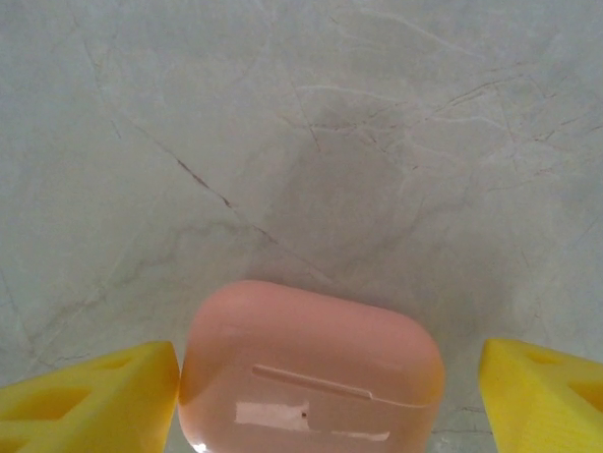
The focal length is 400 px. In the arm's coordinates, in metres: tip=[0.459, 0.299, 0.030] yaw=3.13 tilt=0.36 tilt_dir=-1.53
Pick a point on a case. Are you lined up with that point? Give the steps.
Case: pixel (292, 371)
Spot straight below the gripper: (327, 360)
Gap right in the picture ≈ -0.007 m
Gap up in the picture ≈ 0.001 m
Picture right, in the arm's axes = (cos(yaw), sin(yaw)) = (cos(3.13), sin(3.13)) = (-1.000, 0.012)
Picture up, in the arm's axes = (-sin(yaw), cos(yaw)) = (-0.012, -1.000)
Move = gap right × picture right + gap up × picture up = -0.007 × (-1.000, 0.012) + 0.001 × (-0.012, -1.000) = (0.007, -0.001) m
New position = tip + move = (0.459, 0.299) + (0.007, -0.001) = (0.466, 0.298) m
Distance to move = √(0.007² + (-0.001)²) = 0.007 m
Lined up (within 0.02 m)? 0.007 < 0.02, so yes
